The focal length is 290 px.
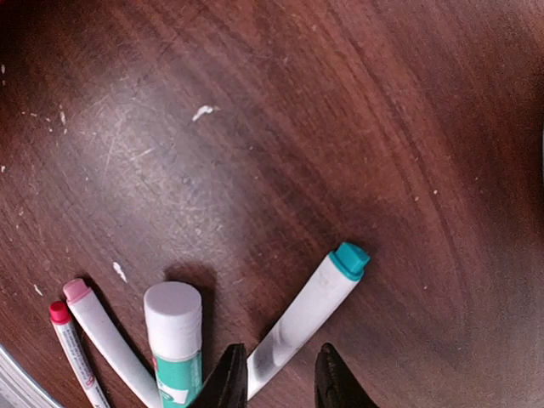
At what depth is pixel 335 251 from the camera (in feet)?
0.295

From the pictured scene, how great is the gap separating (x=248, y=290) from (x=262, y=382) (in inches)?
1.67

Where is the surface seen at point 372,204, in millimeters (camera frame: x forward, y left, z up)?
(85, -30, -1)

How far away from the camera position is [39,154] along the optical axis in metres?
0.087

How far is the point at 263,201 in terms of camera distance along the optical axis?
8.7cm

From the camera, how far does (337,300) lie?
8.5 centimetres

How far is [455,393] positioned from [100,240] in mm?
190

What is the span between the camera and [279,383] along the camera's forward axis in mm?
112

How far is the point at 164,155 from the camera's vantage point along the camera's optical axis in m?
0.085

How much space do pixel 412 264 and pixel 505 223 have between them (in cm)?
4.1

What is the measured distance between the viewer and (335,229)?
8.8cm

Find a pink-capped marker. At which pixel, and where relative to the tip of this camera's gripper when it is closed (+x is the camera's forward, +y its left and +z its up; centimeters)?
[102,336], offset (0.8, 7.7, -0.3)

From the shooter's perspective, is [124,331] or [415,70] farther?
[124,331]

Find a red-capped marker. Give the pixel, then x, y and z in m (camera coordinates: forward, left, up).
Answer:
(73, 348), at (0.107, 0.102, -0.074)

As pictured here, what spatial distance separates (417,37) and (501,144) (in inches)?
1.81

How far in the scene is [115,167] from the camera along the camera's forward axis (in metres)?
0.087

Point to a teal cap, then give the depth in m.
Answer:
[349,261], 0.083 m

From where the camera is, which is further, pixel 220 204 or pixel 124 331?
pixel 124 331

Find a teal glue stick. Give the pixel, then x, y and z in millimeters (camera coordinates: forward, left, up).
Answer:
(175, 328), at (83, 32, -40)

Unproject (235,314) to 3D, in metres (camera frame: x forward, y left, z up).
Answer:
(0.101, 0.015, -0.042)
